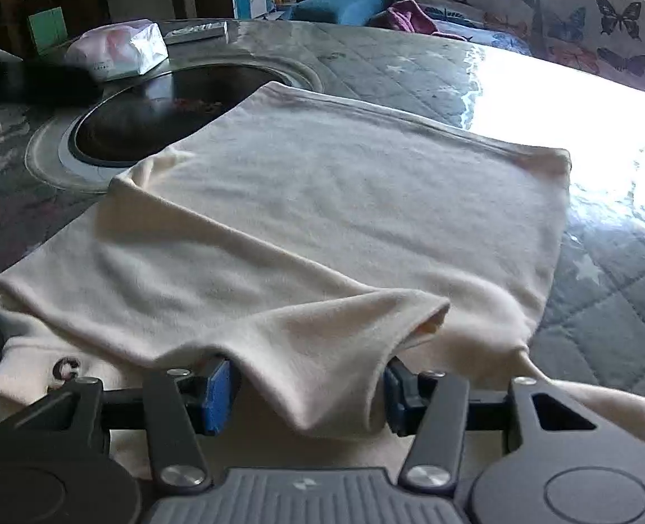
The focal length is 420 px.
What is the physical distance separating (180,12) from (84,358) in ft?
8.593

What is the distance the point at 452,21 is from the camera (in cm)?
145.1

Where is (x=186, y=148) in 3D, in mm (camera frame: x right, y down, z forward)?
(-107, -89, 309)

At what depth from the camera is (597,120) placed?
362mm

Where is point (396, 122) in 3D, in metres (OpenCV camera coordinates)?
(0.063, -0.116, 0.331)

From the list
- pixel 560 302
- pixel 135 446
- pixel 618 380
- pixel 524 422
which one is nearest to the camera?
pixel 524 422

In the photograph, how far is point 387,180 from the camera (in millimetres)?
270

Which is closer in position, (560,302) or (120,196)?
(560,302)

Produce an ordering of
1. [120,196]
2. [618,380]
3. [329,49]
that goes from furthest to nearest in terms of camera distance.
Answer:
1. [329,49]
2. [120,196]
3. [618,380]

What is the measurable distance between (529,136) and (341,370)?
0.297 meters

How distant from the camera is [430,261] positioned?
217 millimetres

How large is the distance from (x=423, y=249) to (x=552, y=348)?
0.088 meters

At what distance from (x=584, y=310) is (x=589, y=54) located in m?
1.695

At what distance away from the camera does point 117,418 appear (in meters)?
0.078

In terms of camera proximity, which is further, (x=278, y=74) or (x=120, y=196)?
(x=278, y=74)

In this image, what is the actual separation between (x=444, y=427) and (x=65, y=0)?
2.599 meters

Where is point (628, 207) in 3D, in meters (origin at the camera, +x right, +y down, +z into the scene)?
(0.237, -0.041, 0.257)

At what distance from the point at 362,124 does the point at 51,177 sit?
273 millimetres

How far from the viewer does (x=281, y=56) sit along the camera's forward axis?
0.479 meters

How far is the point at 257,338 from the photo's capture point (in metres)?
0.149

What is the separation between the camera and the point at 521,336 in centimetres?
17.1

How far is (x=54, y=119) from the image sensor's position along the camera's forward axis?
0.400m

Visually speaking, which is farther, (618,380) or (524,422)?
(618,380)
